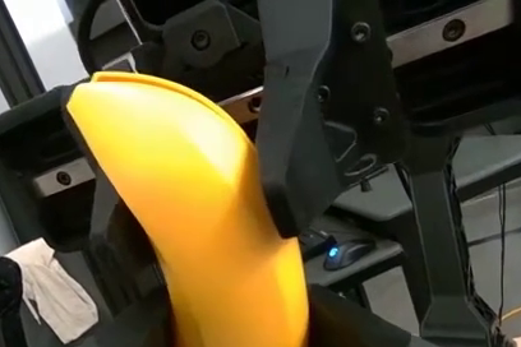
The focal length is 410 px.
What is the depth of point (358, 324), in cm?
7.9
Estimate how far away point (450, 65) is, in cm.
14.0
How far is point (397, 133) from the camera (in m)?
0.13
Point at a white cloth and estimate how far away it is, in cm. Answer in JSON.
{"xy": [59, 301], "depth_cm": 170.2}
